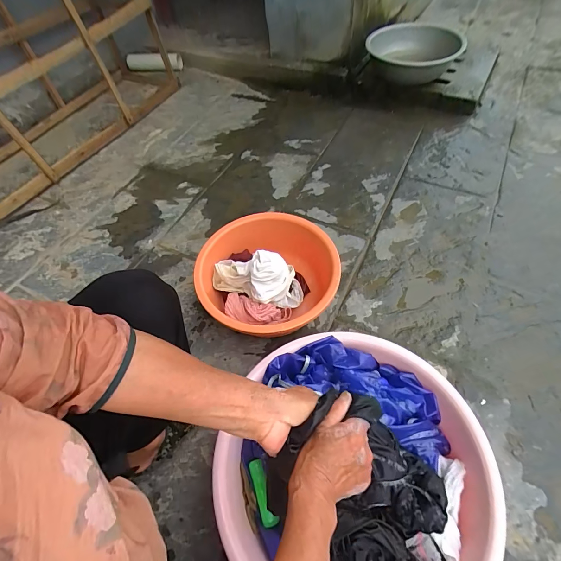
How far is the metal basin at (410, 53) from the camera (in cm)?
134.4
